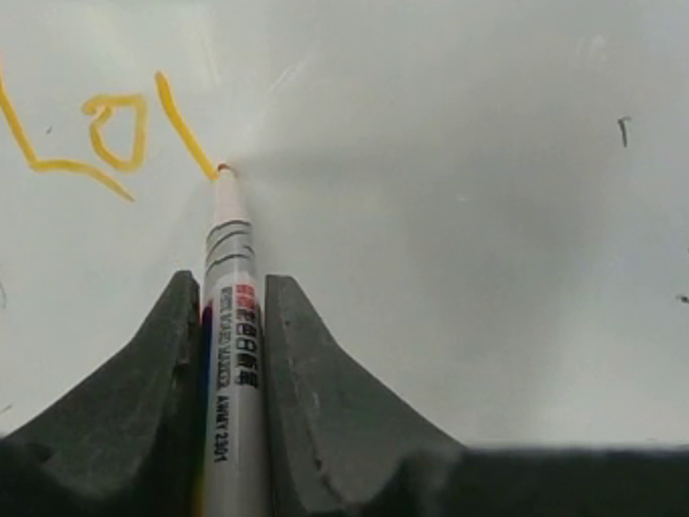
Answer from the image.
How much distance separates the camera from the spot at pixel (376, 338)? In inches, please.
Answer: roughly 9.6 in
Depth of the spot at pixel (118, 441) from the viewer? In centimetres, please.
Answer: roughly 8.0 cm
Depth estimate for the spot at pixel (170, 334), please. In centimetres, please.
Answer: roughly 11.4 cm
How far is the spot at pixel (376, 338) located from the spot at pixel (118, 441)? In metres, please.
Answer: roughly 0.165 m
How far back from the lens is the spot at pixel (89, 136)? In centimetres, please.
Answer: roughly 21.1 cm
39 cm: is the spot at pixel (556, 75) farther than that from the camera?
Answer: no
